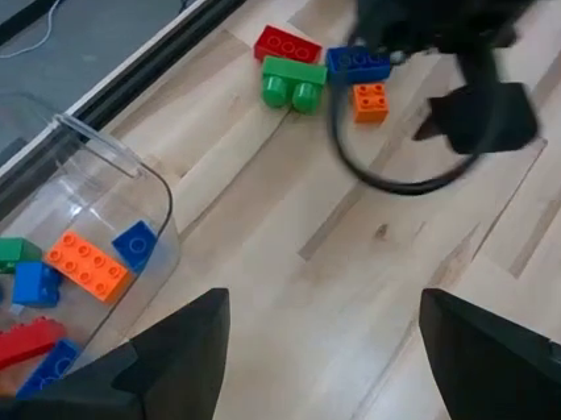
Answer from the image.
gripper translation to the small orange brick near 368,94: 0.068 m right, 0.038 m up, 0.352 m forward
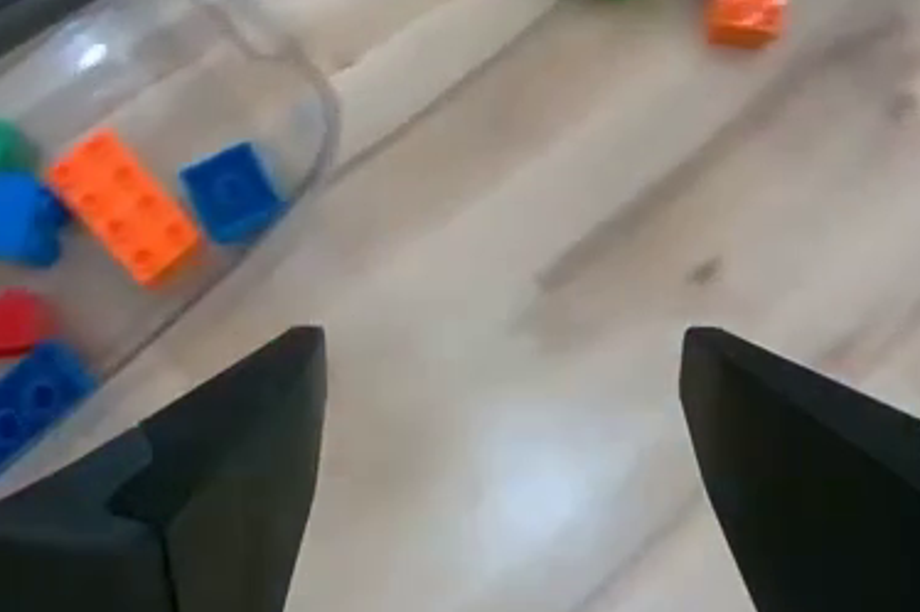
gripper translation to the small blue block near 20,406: 0.169 m left, 0.116 m down, 0.163 m forward
